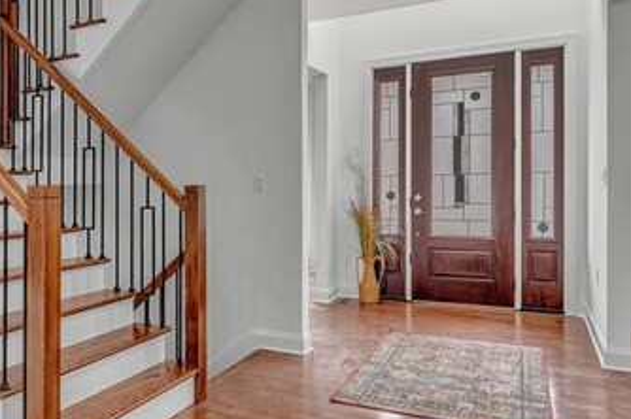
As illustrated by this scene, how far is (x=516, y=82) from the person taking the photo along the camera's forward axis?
5.88m

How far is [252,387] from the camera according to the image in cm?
351

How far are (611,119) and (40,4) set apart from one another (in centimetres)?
407

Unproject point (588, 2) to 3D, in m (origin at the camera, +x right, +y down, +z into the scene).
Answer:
(2.26, -1.77, 5.33)

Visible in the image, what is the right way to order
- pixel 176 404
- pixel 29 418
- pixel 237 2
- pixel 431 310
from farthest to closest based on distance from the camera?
pixel 431 310, pixel 237 2, pixel 176 404, pixel 29 418

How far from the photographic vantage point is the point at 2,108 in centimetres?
377

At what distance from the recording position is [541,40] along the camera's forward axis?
225 inches

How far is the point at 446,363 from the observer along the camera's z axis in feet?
13.7

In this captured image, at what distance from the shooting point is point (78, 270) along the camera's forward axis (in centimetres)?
317

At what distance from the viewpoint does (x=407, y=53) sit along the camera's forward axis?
6112 mm

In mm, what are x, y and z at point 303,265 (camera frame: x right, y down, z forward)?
(-113, 398, 4270)

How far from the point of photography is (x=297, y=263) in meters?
4.27

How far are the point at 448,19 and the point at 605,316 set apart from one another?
317 centimetres

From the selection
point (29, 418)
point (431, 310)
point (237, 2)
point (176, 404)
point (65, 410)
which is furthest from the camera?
point (431, 310)

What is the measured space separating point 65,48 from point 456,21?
3.85 m

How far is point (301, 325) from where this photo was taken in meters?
4.27

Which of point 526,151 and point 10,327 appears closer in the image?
point 10,327

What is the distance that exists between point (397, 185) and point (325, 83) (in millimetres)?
1318

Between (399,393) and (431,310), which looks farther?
(431,310)

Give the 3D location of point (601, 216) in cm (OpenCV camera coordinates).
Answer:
(194, 3, 449)

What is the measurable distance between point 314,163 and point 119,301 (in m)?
4.16

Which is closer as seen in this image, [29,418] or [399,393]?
[29,418]

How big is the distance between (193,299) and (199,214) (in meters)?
0.48
